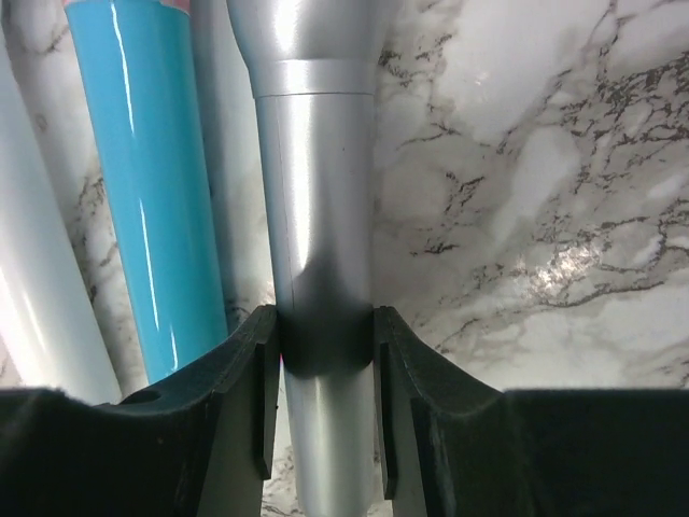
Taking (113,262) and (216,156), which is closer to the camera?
(216,156)

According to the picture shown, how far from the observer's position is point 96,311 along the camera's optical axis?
0.625ft

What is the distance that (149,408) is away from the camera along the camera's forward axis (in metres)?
0.063

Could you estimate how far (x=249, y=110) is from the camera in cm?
15.4

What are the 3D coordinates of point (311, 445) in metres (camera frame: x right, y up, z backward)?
(-0.013, -0.066, -0.151)

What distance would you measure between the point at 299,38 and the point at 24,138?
0.121m

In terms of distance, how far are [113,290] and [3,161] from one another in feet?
0.210

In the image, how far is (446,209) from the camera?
0.489ft

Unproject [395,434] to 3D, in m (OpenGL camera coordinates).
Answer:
(0.011, -0.039, -0.094)

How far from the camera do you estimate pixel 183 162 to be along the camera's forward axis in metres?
0.137

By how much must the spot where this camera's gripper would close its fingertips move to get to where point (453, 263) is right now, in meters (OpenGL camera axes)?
(0.045, 0.019, -0.004)

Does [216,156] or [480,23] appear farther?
[216,156]

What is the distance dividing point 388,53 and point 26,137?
0.137 m

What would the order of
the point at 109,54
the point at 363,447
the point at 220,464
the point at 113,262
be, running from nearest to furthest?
1. the point at 220,464
2. the point at 109,54
3. the point at 363,447
4. the point at 113,262

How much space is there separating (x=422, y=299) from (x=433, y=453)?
0.105 meters

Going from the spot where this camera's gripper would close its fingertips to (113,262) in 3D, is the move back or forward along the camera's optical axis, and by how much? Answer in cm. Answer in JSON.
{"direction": "forward", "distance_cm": 3.3}

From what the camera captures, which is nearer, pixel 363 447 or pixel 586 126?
pixel 586 126

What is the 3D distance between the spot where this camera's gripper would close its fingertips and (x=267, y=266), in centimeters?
3.6

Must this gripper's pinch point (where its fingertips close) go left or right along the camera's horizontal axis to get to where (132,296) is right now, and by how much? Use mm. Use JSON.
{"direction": "left", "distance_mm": 72}

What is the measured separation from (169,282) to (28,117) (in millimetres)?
87

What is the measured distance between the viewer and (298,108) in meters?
0.110

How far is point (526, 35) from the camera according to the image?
5.15 inches

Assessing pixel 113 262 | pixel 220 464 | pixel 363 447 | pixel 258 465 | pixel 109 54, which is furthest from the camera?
pixel 113 262

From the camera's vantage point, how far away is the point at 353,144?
0.116m

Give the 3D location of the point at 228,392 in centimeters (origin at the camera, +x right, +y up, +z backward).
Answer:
(-2.2, -2.4, -7.7)

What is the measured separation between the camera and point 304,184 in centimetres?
11.6
